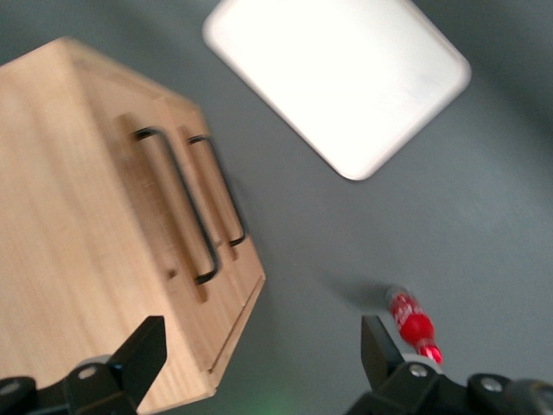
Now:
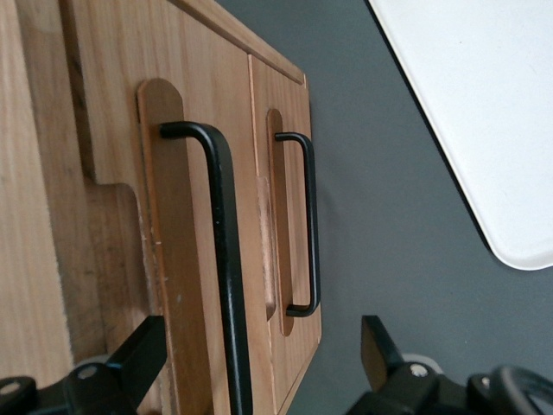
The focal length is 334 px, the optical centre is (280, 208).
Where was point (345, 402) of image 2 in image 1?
[294, 316]
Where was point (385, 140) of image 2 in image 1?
[255, 132]
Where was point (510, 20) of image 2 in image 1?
[296, 46]
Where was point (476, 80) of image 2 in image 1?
[292, 82]
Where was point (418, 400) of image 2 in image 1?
on the gripper
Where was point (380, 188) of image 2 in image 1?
[263, 162]
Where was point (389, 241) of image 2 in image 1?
[280, 194]
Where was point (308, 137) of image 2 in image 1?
[206, 144]
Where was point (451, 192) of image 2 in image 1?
[303, 150]
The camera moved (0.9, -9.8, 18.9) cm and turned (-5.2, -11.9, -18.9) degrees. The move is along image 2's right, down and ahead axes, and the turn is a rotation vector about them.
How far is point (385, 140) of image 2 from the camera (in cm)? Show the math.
Match in image 1: (255, 132)
Lens distortion: small
With the camera's turn undone = (255, 132) rotated by (5.2, 11.9, 18.9) degrees = (356, 106)
Disparity in y = 106 - 140 = -34 px
Pixels from centre = 106 - 208 = -102 px
Depth = (focal length × move down - pixels from centre × move ahead) / disparity = (334 × (-9.8) - (-102) × 18.9) / (-34) = (-3273.2 - (-1927.8)) / (-34) = -1345.4 / (-34) = 39.6 cm
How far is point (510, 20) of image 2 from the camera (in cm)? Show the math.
Match in image 1: (296, 46)
Lens distortion: small
With the camera's turn undone = (296, 46) rotated by (5.2, 11.9, 18.9) degrees = (432, 25)
Disparity in x = 432 - 510 = -78 px
Pixels from centre = 432 - 280 = 152 px
Depth = (focal length × move right - pixels from centre × move ahead) / disparity = (334 × 0.9 - 152 × 18.9) / (-78) = (300.6 - 2872.8) / (-78) = -2572.2 / (-78) = 33.0 cm
